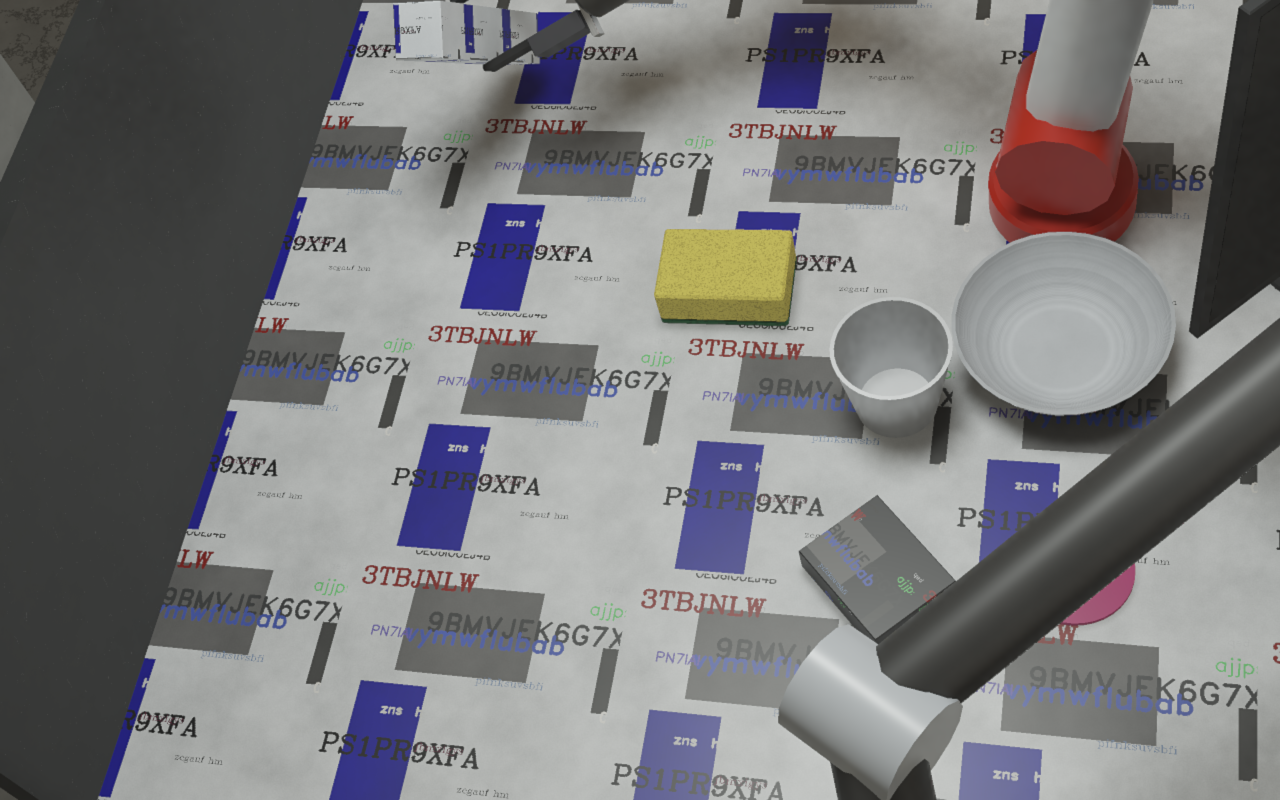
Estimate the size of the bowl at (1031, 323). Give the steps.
Real size ≈ 16.2 cm
Opposite edges: (951, 323), (1175, 323)
Apparent size = 1175 - 951 = 224 px
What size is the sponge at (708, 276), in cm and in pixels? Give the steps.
Real size ≈ 10.9 cm
Opposite edges: (657, 276), (794, 278)
Apparent size = √((794 - 657)² + (278 - 276)²) = 137 px
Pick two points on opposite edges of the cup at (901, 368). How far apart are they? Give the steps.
Real size ≈ 10.1 cm
Opposite edges: (868, 302), (928, 423)
Apparent size = √((928 - 868)² + (423 - 302)²) = 135 px
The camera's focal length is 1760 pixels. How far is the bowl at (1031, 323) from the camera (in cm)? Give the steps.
Distance = focal length · real size / apparent size = 1760 · 16.2 / 224 = 127.3 cm
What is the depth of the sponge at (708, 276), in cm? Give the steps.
Distance = focal length · real size / apparent size = 1760 · 10.9 / 137 = 140.0 cm
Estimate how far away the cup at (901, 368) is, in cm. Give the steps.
Distance = focal length · real size / apparent size = 1760 · 10.1 / 135 = 131.7 cm
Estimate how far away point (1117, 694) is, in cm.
119.8
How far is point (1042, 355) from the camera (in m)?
1.340
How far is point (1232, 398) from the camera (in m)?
0.931
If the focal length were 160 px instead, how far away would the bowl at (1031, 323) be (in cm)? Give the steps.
Distance = focal length · real size / apparent size = 160 · 16.2 / 224 = 11.6 cm
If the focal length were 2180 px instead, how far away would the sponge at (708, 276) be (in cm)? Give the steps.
Distance = focal length · real size / apparent size = 2180 · 10.9 / 137 = 173.4 cm
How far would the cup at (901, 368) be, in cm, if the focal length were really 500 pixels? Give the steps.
Distance = focal length · real size / apparent size = 500 · 10.1 / 135 = 37.4 cm
